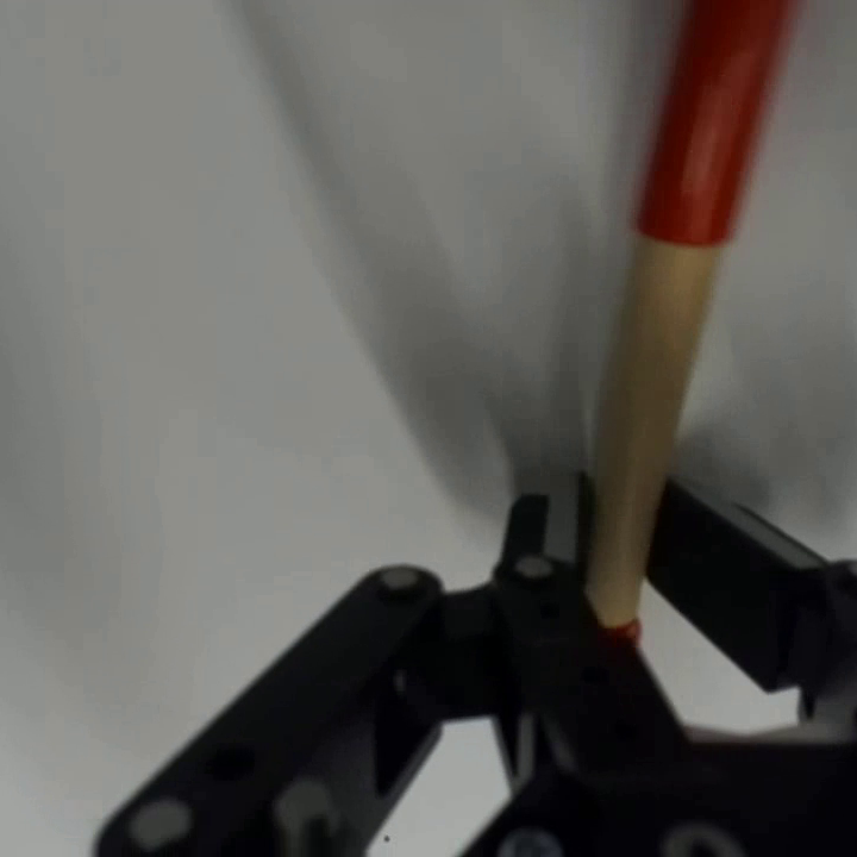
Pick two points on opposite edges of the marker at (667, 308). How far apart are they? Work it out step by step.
Real span ≈ 1.3 cm
Edge pixels: (624, 298), (705, 318)
Span in pixels = √((705 − 624)² + (318 − 298)²) = 83 px
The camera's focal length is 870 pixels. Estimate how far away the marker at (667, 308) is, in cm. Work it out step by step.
Depth = focal length × real span / span in pixels = 870 × 1.3 / 83 = 13.6 cm
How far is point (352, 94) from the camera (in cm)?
14.3
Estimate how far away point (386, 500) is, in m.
0.180
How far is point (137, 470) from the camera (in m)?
0.187
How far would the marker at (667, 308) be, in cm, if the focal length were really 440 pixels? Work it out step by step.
Depth = focal length × real span / span in pixels = 440 × 1.3 / 83 = 6.9 cm
